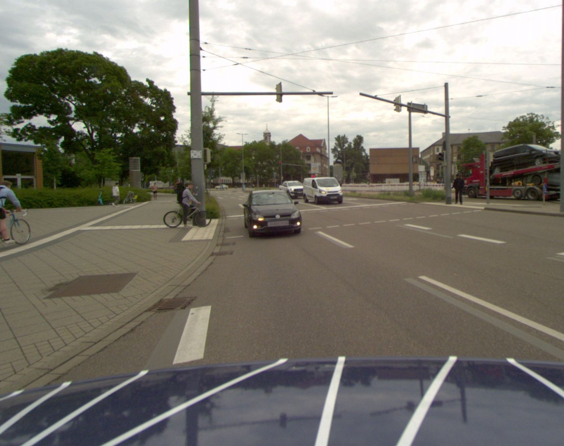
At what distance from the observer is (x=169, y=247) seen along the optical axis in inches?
407

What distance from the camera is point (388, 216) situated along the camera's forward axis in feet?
48.9

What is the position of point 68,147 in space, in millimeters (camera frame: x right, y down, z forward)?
(-31916, -12026, 57086)

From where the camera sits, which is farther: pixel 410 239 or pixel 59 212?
pixel 59 212

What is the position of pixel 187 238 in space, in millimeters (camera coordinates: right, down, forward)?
(-2963, 465, 11836)

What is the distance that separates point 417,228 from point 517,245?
12.8 ft

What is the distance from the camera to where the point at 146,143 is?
49.1m

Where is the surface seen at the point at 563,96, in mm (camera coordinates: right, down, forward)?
(10622, -4724, 10288)

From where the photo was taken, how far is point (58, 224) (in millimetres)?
15883

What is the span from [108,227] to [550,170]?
24.2 meters

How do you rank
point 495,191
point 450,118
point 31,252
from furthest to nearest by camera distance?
point 495,191 → point 450,118 → point 31,252

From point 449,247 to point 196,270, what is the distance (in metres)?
5.99

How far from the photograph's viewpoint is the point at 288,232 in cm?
1023

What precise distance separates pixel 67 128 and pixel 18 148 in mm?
19034

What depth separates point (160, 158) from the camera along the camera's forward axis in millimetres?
50135

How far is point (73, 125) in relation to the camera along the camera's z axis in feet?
168

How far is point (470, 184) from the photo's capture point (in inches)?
979

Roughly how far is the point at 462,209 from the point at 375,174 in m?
47.4

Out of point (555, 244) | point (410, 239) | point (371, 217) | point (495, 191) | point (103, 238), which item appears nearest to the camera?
point (555, 244)

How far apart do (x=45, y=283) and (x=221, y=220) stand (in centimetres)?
1059

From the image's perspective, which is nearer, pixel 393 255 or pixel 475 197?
pixel 393 255

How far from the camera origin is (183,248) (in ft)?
33.2
